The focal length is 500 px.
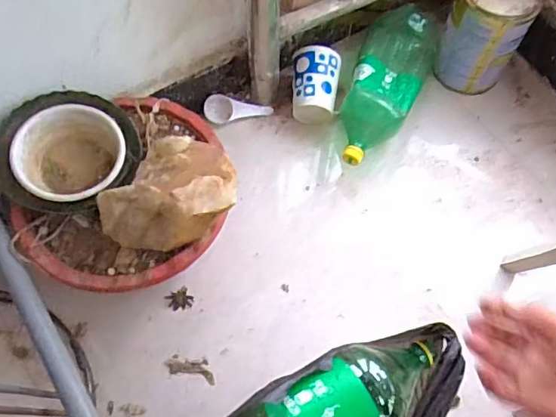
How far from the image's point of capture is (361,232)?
2.528ft

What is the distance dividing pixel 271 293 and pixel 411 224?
0.242 meters

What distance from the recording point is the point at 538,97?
863 millimetres

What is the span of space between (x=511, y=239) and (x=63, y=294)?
0.661m

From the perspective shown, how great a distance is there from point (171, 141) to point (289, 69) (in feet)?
1.076

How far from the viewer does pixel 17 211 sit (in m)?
0.619

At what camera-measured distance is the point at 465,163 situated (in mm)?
809

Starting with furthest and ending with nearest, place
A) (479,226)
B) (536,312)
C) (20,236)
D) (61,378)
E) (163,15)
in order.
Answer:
(479,226), (163,15), (20,236), (61,378), (536,312)

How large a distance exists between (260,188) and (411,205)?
24.0 cm

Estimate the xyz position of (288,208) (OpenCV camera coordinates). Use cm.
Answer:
(1.8, -0.1, 78.8)

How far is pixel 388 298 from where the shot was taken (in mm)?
725

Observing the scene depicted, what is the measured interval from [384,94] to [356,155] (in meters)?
0.113

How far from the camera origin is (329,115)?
2.644ft

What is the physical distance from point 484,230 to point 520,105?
0.840 feet

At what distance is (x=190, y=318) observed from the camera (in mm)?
716

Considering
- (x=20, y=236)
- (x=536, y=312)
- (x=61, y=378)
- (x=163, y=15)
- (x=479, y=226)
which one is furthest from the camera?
(x=479, y=226)

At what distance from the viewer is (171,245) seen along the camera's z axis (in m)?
0.575

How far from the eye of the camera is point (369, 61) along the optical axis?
80.9 cm

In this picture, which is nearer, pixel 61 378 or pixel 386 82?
pixel 61 378

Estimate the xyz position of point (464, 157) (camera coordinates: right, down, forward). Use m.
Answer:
(0.307, -0.084, 0.814)

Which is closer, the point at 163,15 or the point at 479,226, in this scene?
the point at 163,15

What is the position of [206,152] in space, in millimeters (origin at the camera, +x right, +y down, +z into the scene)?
(-83, -66, 600)

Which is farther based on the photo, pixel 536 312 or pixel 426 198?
pixel 426 198
